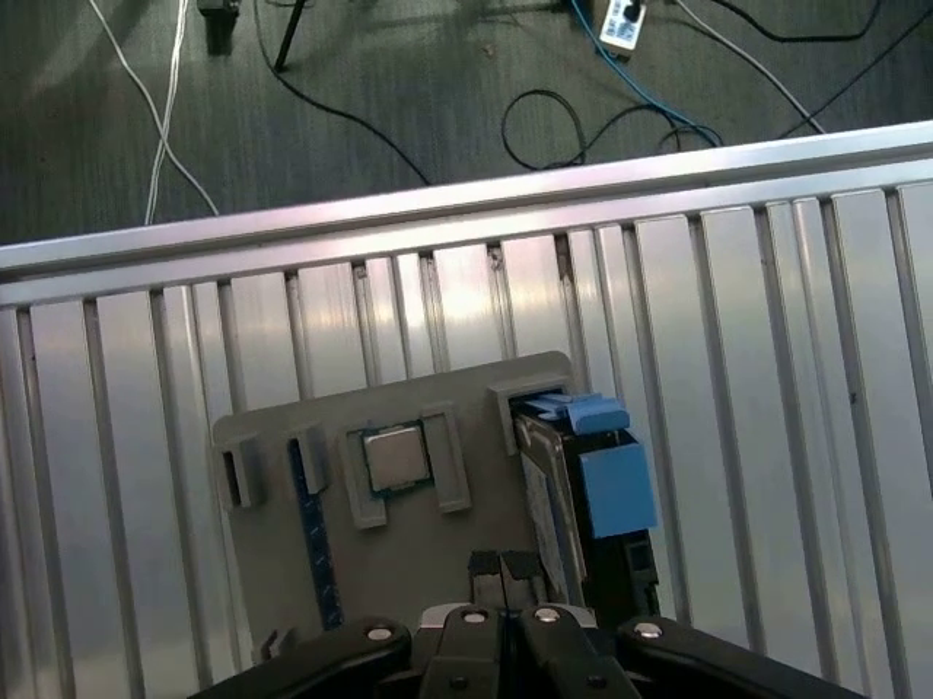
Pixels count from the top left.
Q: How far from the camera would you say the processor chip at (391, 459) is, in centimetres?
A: 31.5 cm
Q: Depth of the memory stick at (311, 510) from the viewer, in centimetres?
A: 31.0 cm
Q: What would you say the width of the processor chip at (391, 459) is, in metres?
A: 0.032 m
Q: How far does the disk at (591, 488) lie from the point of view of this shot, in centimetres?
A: 17.5 cm
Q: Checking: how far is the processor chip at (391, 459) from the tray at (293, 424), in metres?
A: 0.060 m
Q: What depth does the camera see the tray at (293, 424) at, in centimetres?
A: 32.5 cm
